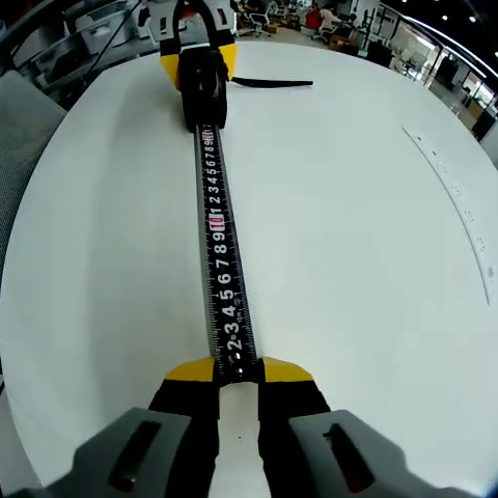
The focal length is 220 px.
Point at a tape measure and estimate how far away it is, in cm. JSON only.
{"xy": [227, 306], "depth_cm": 12.6}
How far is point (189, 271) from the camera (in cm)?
14.5
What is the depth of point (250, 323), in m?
0.124
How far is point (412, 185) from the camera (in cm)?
18.4
